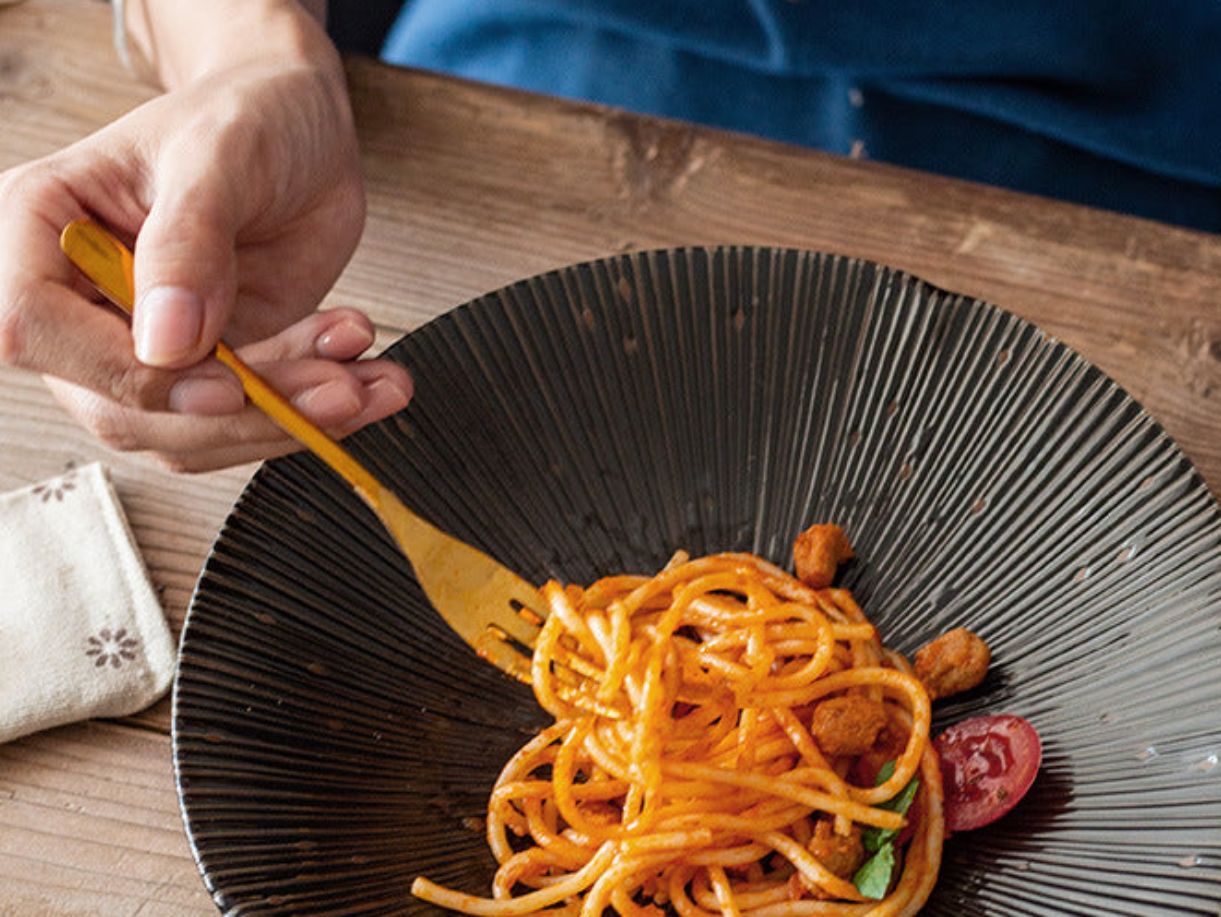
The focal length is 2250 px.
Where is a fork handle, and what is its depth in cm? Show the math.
Location: (260, 393)
Opposite edges: (61, 231), (382, 497)
Apparent size = sqrt((382 - 61)^2 + (497 - 231)^2) = 417 px
Physical size: about 8.9 cm
Depth = focal length * physical size / apparent size = 2250 * 8.9 / 417 = 48.0 cm
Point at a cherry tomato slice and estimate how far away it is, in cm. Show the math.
Location: (985, 768)
Opposite edges: (948, 833), (1017, 716)
Apparent size = sqrt((1017 - 948)^2 + (833 - 716)^2) = 136 px
Physical size: about 3.0 cm
Depth = focal length * physical size / apparent size = 2250 * 3.0 / 136 = 49.6 cm
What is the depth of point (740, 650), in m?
0.534
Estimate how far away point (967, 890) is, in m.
0.490
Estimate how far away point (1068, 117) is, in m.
0.640
